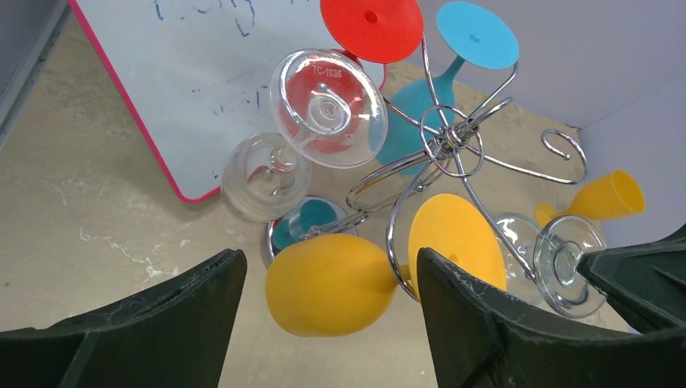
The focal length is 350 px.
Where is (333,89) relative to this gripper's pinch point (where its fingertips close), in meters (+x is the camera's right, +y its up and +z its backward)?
(0.000, 0.083, -0.038)

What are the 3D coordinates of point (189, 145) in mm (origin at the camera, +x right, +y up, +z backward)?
(-187, 62, -408)

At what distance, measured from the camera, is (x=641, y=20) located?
647 millimetres

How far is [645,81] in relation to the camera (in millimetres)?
786

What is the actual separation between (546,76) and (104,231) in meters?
0.889

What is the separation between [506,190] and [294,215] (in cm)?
47.3

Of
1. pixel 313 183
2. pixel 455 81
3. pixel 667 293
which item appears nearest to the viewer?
pixel 667 293

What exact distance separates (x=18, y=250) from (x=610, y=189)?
2.832 feet

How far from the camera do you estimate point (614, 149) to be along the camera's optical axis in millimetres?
872

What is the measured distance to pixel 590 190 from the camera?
0.648 meters

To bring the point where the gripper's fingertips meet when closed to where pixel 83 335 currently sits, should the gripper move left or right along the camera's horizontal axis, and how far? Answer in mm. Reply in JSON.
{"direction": "left", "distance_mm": 37}

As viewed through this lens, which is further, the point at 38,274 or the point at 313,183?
the point at 313,183

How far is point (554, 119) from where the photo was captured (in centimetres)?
91.8

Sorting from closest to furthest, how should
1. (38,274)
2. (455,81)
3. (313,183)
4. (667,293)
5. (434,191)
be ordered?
(667,293)
(38,274)
(313,183)
(434,191)
(455,81)

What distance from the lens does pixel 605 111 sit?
0.885 m

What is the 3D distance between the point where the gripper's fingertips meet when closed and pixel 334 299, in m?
0.088

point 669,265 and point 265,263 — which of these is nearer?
point 669,265

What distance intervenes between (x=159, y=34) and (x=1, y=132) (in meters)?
0.249

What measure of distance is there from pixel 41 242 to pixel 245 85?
292mm

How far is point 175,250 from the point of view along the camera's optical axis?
438 millimetres

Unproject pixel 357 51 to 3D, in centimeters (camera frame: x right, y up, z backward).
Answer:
(0.6, 9.3, -22.0)

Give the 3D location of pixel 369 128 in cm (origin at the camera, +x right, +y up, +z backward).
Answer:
(1.1, 3.7, -18.9)

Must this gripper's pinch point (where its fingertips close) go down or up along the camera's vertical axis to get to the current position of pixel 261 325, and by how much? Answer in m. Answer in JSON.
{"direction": "down", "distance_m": 0.140}

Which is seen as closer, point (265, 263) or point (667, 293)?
point (667, 293)

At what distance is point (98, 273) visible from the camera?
397 mm

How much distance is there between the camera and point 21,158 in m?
0.407

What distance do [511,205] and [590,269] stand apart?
57.4cm
